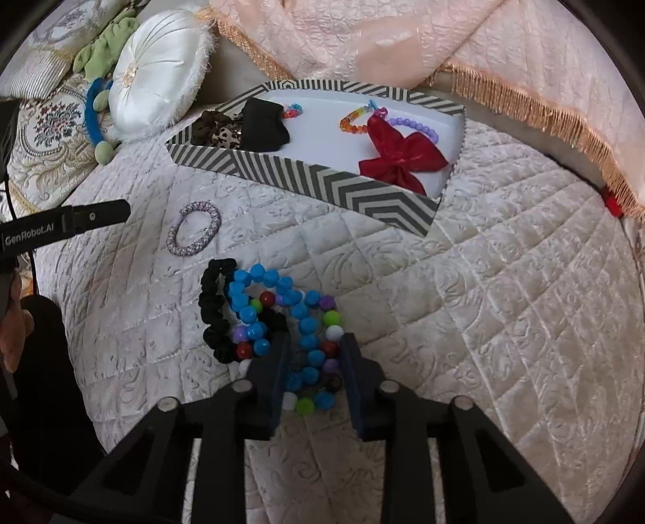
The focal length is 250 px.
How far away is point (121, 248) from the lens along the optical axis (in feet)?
0.678

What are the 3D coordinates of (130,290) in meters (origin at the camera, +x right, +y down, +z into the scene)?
(-0.158, 0.013, 0.173)

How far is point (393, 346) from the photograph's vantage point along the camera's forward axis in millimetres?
126

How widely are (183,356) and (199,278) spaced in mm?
59

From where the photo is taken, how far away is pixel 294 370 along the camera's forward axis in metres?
0.121

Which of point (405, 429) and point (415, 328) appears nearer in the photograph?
point (405, 429)

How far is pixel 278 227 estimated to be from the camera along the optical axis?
186 mm

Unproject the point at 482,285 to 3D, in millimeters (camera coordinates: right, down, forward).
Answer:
(114, 6, 137)

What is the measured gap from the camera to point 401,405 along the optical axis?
0.066 metres

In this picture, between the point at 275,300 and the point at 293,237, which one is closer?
the point at 275,300

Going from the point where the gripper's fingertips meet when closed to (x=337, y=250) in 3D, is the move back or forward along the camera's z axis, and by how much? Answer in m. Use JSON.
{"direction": "forward", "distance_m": 0.038}

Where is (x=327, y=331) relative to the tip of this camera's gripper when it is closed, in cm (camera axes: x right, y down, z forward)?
(0.7, -0.6, 0.1)

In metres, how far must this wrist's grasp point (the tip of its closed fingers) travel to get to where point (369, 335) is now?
0.031

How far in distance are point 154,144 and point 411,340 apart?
543 millimetres

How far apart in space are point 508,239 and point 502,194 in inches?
2.38

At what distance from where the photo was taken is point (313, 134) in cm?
25.6

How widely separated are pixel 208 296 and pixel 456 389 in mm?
152

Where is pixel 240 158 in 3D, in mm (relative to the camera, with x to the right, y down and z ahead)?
(-63, -105, 197)

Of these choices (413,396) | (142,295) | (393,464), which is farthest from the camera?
(142,295)

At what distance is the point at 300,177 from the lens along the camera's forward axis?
18.0cm

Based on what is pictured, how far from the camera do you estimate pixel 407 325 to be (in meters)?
0.132

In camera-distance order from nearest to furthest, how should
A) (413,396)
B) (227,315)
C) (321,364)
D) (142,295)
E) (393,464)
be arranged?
(393,464) → (413,396) → (321,364) → (227,315) → (142,295)

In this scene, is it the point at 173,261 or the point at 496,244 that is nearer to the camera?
the point at 496,244

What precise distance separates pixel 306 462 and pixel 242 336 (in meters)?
0.074

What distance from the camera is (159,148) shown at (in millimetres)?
351

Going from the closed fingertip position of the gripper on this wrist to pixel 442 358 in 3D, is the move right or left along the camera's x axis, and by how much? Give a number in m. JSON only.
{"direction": "right", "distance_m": 0.071}

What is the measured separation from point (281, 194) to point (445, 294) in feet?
0.504
